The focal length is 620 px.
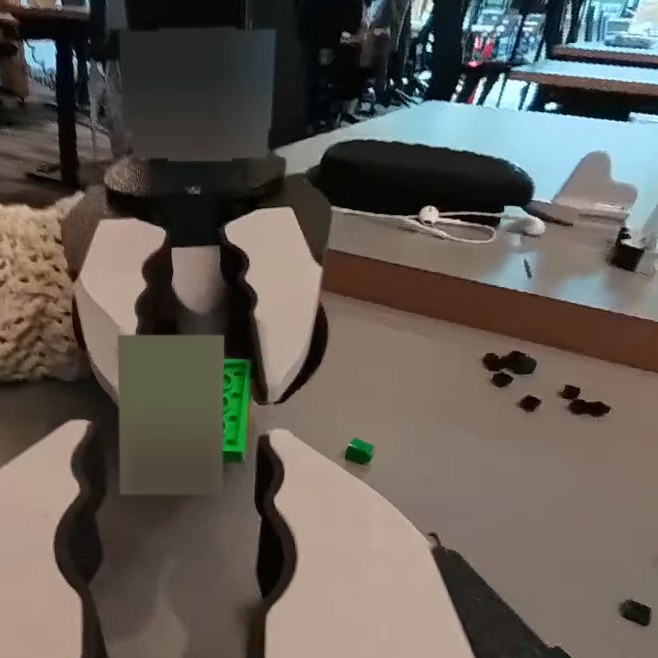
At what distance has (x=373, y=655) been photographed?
0.236ft

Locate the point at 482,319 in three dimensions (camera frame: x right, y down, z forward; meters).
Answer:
(0.098, 0.001, 0.473)

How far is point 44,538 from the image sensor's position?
0.081 meters

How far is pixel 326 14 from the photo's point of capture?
4599mm

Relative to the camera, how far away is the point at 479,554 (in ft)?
0.833

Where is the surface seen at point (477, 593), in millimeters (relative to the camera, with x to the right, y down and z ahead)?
(20, 37, 86)

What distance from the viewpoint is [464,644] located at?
0.250ft

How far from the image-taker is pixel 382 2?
17.177ft

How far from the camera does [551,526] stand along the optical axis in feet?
0.922

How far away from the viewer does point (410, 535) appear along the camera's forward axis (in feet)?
0.315

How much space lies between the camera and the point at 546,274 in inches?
19.96

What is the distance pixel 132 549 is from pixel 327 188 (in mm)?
466

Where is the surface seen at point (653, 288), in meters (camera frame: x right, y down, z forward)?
(0.211, -0.016, 0.506)
